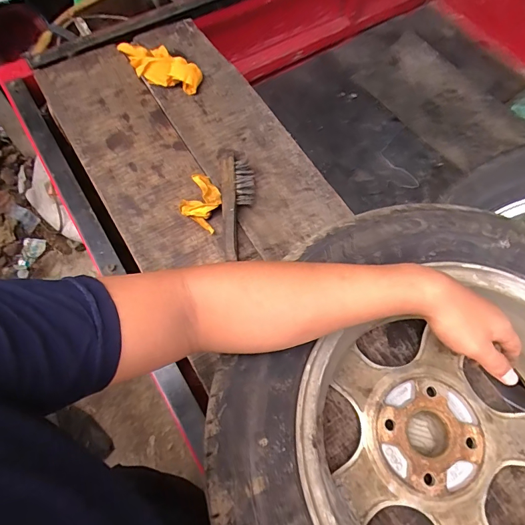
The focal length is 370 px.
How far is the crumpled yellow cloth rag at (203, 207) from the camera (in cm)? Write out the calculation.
Opposite edges: (207, 176), (189, 218)
Physical size ~ 7.3 cm
Apparent size = sqrt((207 - 189)**2 + (218 - 176)**2) = 46 px
Depth = focal length * physical size / apparent size = 370 * 7.3 / 46 = 58.7 cm
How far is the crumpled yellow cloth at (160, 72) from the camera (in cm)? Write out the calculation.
Opposite edges: (117, 44), (197, 90)
Physical size ~ 17.5 cm
Apparent size = sqrt((197 - 117)**2 + (90 - 44)**2) = 92 px
Depth = focal length * physical size / apparent size = 370 * 17.5 / 92 = 70.4 cm
